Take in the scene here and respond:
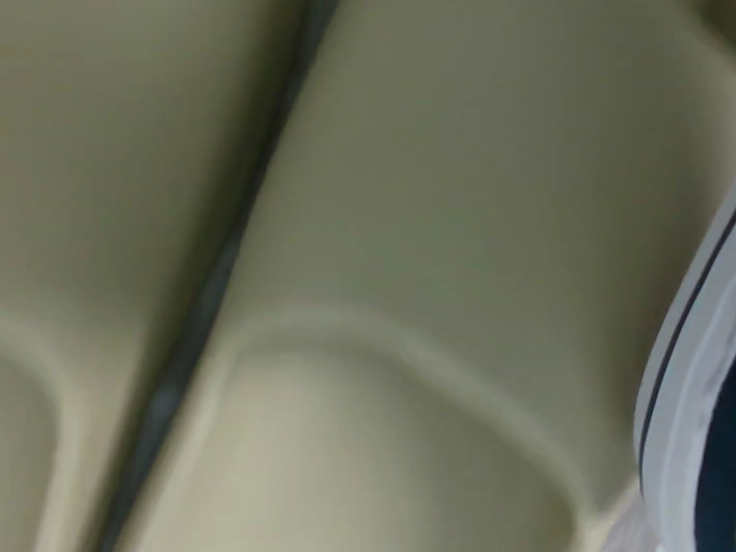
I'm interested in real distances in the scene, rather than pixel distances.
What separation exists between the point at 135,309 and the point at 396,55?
0.228 feet

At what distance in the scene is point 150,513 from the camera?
207mm

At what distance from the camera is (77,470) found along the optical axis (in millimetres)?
194

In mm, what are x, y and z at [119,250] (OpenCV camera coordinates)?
(-47, -5, 182)

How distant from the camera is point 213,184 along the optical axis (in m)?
0.189

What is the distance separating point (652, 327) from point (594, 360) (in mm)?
14

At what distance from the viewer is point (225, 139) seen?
0.188 meters

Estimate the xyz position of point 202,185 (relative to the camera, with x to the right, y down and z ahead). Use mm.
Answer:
(-32, -18, 187)

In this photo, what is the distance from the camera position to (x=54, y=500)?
7.77 inches

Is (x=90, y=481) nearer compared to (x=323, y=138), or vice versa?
(x=323, y=138)

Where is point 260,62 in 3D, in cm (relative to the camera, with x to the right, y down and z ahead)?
(-2.2, -4.3, 19.2)

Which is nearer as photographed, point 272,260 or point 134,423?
point 272,260

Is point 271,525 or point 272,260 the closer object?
point 272,260

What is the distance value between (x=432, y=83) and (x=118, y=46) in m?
0.059

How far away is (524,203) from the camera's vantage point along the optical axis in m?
0.164

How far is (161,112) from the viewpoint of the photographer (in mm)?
179

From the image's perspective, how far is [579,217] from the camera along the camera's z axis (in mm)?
166

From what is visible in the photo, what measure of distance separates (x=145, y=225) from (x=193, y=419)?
4.2cm

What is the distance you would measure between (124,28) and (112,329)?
5.6cm

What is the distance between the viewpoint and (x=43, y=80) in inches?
6.97

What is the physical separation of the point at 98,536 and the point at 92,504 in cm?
1.9
